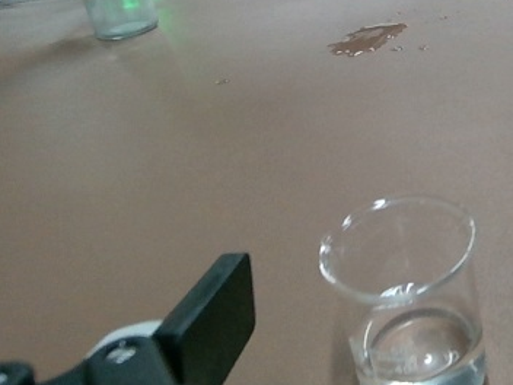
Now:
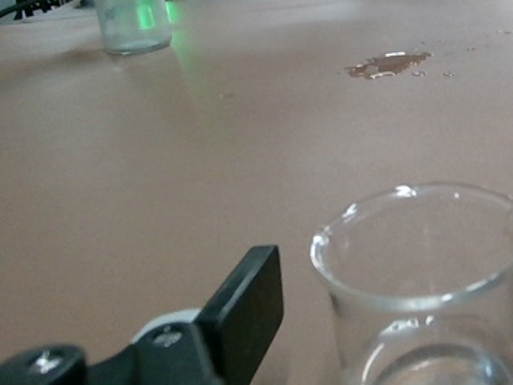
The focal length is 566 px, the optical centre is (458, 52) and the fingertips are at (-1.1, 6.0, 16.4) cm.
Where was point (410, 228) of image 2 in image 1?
[394, 229]
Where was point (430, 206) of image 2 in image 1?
[403, 214]
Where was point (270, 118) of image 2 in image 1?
[265, 105]
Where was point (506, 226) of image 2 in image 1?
[460, 228]
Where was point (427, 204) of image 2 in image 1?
[401, 212]
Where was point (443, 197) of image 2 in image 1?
[412, 206]
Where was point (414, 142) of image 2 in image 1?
[396, 123]
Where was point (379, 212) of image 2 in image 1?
[365, 221]
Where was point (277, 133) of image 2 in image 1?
[273, 120]
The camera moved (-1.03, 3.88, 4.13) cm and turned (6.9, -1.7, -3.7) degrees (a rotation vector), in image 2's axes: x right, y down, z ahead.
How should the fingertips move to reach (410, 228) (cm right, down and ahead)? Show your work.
Same point in image 1: (394, 229)
Lens distortion: small
Corrected for the turn = (394, 229) rotated by (-6.9, 1.7, 3.7) degrees = (394, 302)
Disparity in y = 302 − 228 = 74 px
Pixels from centre = 302 − 52 = 250 px
Depth = (focal length × move down − pixels from centre × move ahead) / disparity = (566 × 3.88 − 250 × 4.13) / 74 = (2196.08 − 1032.5) / 74 = 1163.58 / 74 = 15.7 cm
Right of the camera = (x − centre x) × depth / focal length = (410 − 458) × 15.7 / 566 = -1.3 cm
Down from the camera = (y − centre y) × depth / focal length = (228 − 52) × 15.7 / 566 = 4.9 cm
From the fingertips = (right, down, depth) − fingertips = (-1.3, 4.9, 15.7) − (-1.1, 6.0, 16.4) = (-0.2, -1.1, -0.7) cm
Is that point where the fingertips would close? maybe
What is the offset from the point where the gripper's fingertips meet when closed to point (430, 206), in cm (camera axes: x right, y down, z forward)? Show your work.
Same point in image 1: (403, 214)
Lens distortion: small
Corrected for the turn = (403, 214) rotated by (-6.9, 1.7, 3.7) degrees = (405, 287)
Disparity in y = 287 − 206 = 81 px
Pixels from centre = 287 − 52 = 235 px
Depth = (focal length × move down − pixels from centre × move ahead) / disparity = (566 × 3.88 − 235 × 4.13) / 81 = (2196.08 − 970.55) / 81 = 1225.53 / 81 = 15.1 cm
Right of the camera = (x − centre x) × depth / focal length = (430 − 458) × 15.1 / 566 = -0.7 cm
Down from the camera = (y − centre y) × depth / focal length = (206 − 52) × 15.1 / 566 = 4.1 cm
From the fingertips = (right, down, depth) − fingertips = (-0.7, 4.1, 15.1) − (-1.1, 6.0, 16.4) = (0.4, -1.9, -1.3) cm
Is that point where the fingertips would close? no
